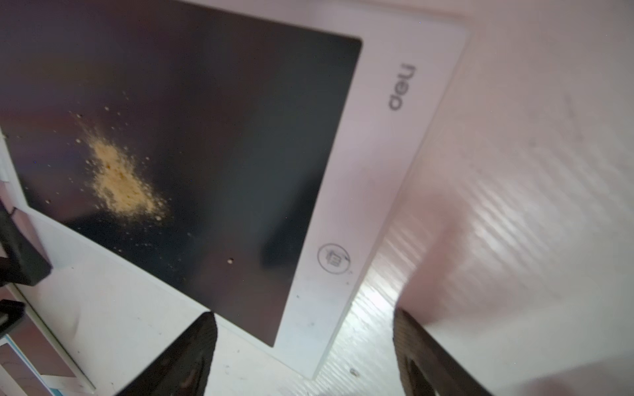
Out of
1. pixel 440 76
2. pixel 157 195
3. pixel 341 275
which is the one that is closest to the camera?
pixel 440 76

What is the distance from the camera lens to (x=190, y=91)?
0.314 ft

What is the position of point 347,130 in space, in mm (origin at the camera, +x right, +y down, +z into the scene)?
(15, -23, 80)

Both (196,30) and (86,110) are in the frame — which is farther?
(86,110)

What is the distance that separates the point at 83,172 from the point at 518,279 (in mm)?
229

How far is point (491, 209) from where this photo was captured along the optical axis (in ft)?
0.243

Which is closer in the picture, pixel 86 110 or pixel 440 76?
pixel 440 76

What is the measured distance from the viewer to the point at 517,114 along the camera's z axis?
0.211 ft

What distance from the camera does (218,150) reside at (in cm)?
10.0

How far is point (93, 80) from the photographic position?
0.369ft

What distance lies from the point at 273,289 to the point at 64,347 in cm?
34.7

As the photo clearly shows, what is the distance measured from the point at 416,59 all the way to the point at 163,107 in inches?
4.18

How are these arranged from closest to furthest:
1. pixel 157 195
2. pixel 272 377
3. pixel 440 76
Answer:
pixel 440 76, pixel 157 195, pixel 272 377

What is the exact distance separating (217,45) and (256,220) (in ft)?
0.226

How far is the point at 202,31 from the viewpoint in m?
0.085

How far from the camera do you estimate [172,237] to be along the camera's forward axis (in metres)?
0.131

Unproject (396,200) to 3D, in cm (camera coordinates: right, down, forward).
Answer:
(3.3, 0.1, 8.3)

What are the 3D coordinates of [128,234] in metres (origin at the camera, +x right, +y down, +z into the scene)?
(-0.117, 0.022, 0.146)

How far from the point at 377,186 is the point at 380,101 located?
28 millimetres

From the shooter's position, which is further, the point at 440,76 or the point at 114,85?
the point at 114,85

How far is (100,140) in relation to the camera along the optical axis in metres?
0.125

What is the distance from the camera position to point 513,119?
0.065 m

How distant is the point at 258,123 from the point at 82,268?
0.698 feet
